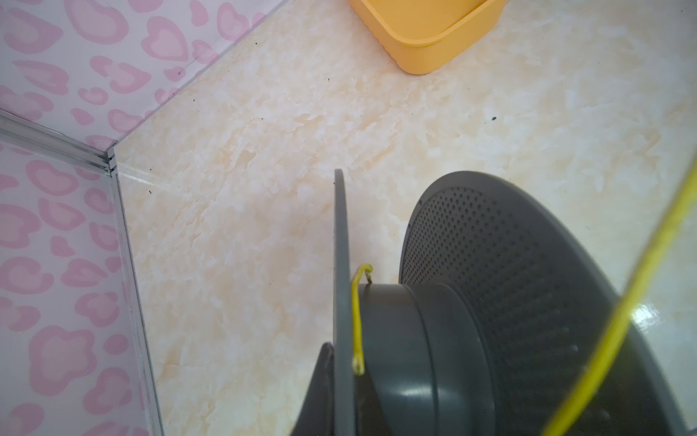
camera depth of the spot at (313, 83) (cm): 39.1
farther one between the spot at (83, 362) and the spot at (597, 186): spot at (83, 362)
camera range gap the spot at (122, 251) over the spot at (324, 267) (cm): 18.1
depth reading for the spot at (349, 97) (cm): 36.6
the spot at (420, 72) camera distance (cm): 32.9
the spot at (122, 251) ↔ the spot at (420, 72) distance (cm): 63.6
